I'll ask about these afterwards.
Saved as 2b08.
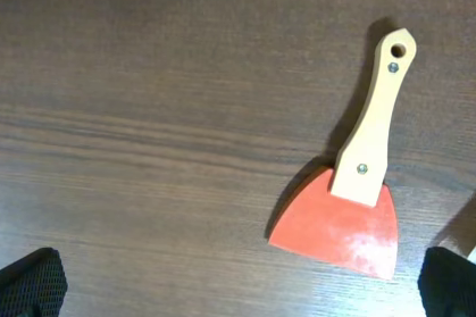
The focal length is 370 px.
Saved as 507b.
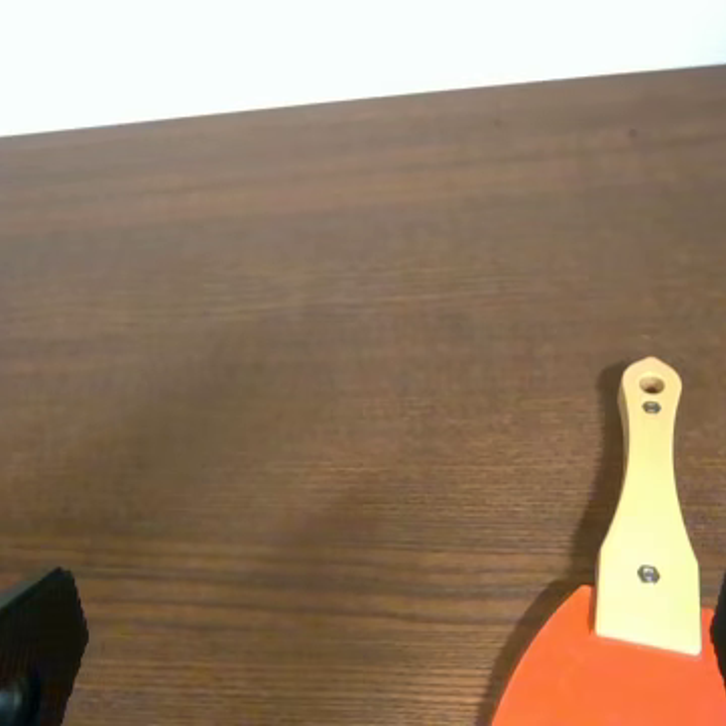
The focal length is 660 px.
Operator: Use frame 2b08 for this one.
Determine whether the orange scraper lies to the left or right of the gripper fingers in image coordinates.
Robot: right
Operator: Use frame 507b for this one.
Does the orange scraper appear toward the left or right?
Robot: right
